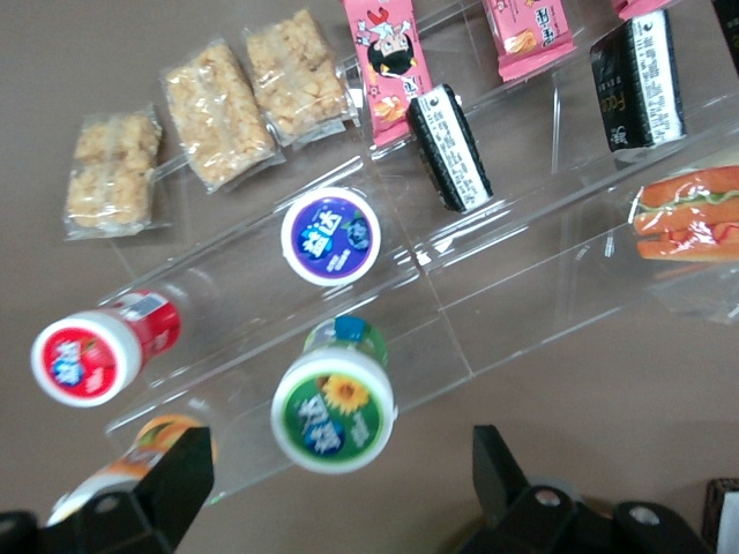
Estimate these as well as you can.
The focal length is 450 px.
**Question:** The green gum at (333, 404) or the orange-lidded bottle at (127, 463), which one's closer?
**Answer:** The green gum.

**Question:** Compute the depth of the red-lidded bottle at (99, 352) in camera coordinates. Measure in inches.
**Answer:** 10.2 in.

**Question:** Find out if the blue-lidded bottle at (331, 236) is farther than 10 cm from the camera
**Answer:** Yep.

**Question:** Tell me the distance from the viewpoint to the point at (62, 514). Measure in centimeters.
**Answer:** 20.5 cm.

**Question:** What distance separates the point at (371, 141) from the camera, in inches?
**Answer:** 15.3 in.

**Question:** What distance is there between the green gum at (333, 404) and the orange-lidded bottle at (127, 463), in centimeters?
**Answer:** 12.4 cm.

